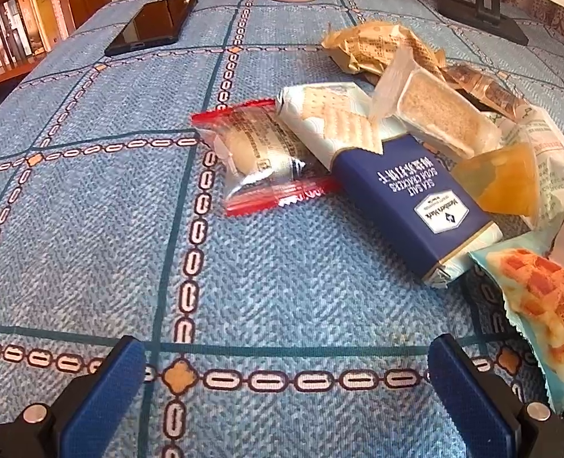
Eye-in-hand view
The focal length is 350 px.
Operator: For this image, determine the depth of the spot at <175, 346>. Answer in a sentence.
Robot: The camera sees the spot at <175, 346> at a depth of 118 mm.
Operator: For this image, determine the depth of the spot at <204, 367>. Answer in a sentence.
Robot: The camera sees the spot at <204, 367> at a depth of 114 mm.
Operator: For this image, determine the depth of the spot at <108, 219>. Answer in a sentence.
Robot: The camera sees the spot at <108, 219> at a depth of 155 mm.
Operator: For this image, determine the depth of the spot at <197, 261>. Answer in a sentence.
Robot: The camera sees the spot at <197, 261> at a depth of 141 mm.
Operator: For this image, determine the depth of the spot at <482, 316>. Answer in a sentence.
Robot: The camera sees the spot at <482, 316> at a depth of 123 mm.
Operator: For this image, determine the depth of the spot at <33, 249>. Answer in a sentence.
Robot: The camera sees the spot at <33, 249> at a depth of 143 mm.
